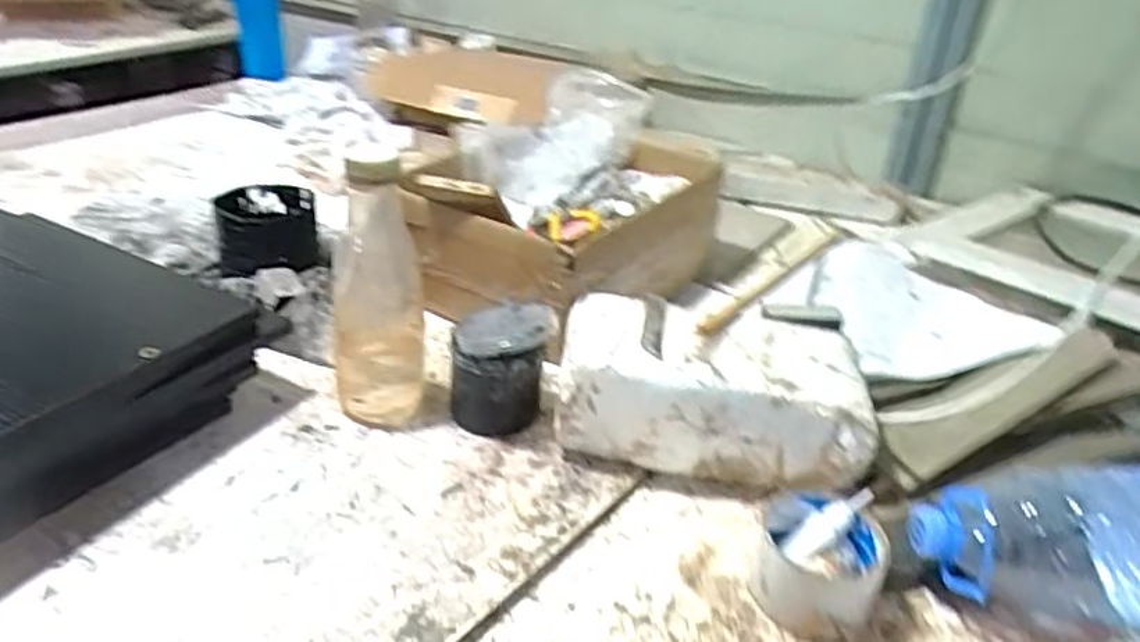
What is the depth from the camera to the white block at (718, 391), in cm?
65.9
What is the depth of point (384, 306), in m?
0.620
